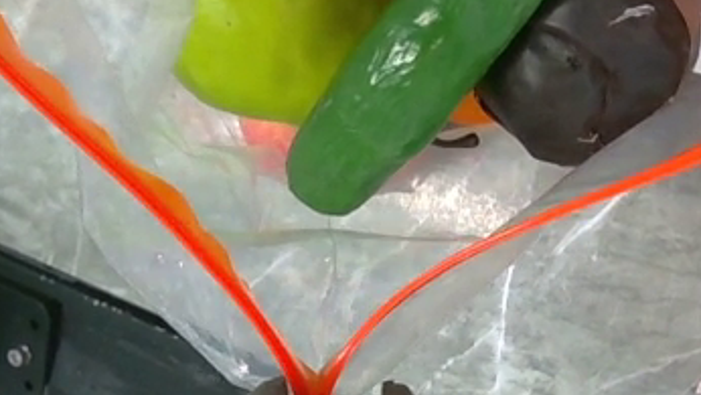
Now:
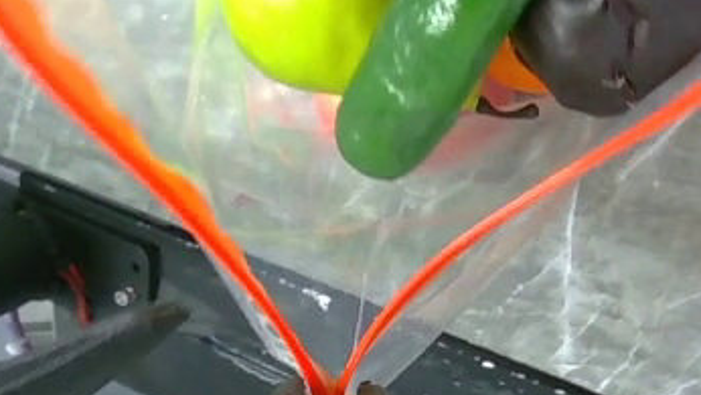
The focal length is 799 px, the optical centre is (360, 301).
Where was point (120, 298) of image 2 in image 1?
[14, 358]
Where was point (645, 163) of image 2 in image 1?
[584, 235]
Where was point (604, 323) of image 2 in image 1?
out of view
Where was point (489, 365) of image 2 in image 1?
out of view
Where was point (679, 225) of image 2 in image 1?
[616, 302]
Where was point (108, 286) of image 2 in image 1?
[1, 344]
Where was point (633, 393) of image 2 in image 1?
out of view
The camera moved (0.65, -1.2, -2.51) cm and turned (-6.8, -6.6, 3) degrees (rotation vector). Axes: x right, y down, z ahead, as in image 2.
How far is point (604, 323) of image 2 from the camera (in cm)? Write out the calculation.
Match in image 1: out of view, so can't triangulate
Estimated depth ≈ 36.9 cm
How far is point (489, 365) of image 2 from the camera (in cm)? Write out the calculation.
Match in image 1: out of view, so can't triangulate
Estimated depth ≈ 40.6 cm
